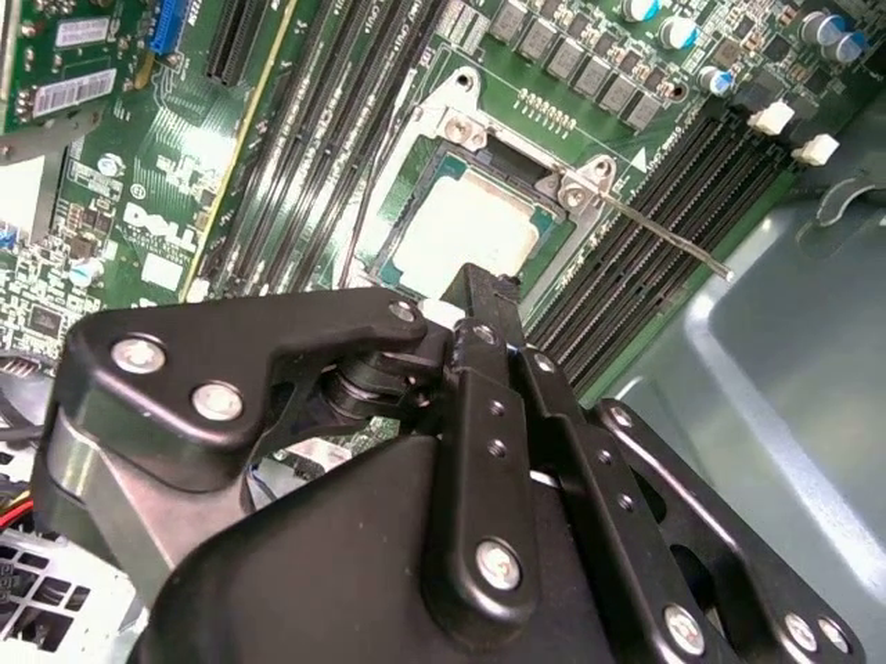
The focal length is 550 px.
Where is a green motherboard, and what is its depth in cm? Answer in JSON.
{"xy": [287, 145], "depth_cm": 18.2}
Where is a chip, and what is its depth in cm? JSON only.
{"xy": [44, 321], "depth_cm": 22.0}
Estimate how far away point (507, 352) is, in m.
0.133
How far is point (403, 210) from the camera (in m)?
0.196
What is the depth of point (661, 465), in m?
0.109
